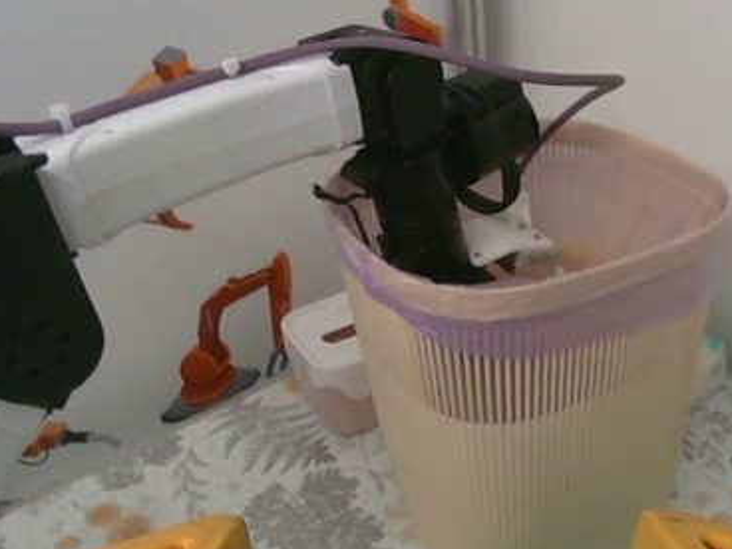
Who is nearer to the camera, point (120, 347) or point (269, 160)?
Point (269, 160)
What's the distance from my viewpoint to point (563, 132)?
640 millimetres
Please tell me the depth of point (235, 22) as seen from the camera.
792 millimetres
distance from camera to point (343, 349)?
776 millimetres
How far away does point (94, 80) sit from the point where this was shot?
740 millimetres
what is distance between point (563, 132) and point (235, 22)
356 millimetres
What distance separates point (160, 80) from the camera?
773 millimetres
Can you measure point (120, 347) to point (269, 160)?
483 millimetres
